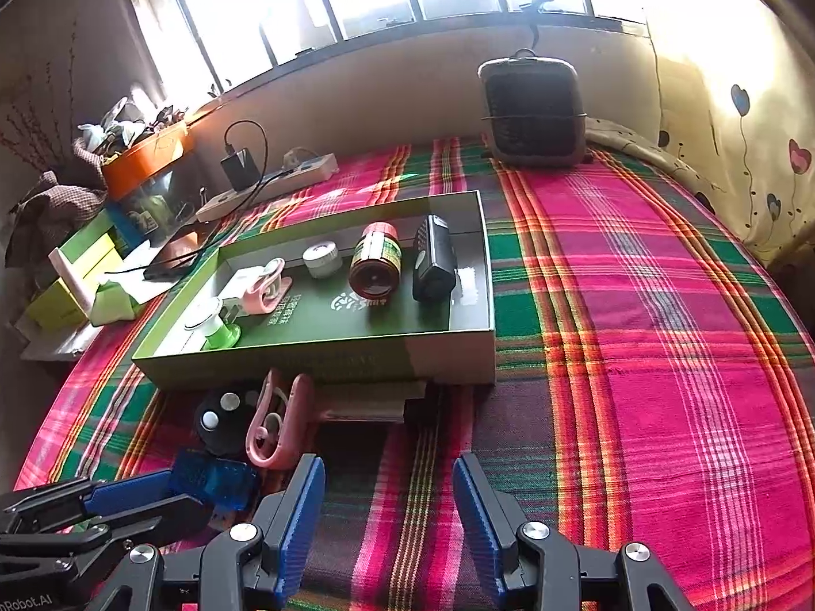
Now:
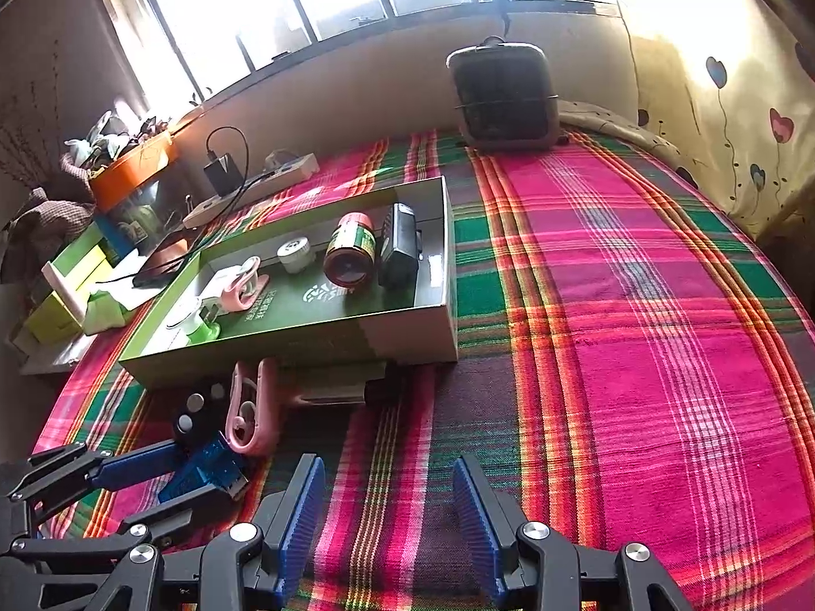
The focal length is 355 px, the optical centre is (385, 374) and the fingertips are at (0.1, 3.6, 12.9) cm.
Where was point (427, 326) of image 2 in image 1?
[469, 346]
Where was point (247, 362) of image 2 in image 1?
[274, 372]
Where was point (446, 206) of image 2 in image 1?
[483, 221]
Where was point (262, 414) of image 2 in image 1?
[289, 427]
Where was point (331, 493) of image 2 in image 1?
[367, 512]
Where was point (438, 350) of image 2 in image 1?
[477, 372]
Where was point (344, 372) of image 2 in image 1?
[377, 389]
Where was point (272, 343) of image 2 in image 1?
[301, 353]
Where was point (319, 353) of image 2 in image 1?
[351, 366]
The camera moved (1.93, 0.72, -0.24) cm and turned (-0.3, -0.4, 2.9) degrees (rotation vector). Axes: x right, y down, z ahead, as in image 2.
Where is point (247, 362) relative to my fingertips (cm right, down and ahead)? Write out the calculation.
Same point in image 1: (274, 372)
Lens distortion: too large to triangulate
Depth ≈ 18.6 cm
Right of the camera ≈ -7.6 cm
Down from the camera ≈ -0.7 cm
Offset = (right, down, depth) - fingertips = (-7.6, -0.7, 18.6) - (0.1, 3.6, 12.9) = (-7.7, -4.3, 5.7) cm
Would closing now pinch that exact spot? no
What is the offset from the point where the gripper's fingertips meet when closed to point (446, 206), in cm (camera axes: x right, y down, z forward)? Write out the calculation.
Same point in image 1: (483, 221)
Lens distortion: too large to triangulate
Depth ≈ 19.4 cm
Right of the camera ≈ 3.6 cm
Down from the camera ≈ -10.2 cm
Offset = (right, down, depth) - fingertips = (3.6, -10.2, 19.4) - (0.1, 3.6, 12.9) = (3.5, -13.8, 6.5) cm
Would closing now pinch that exact spot? no
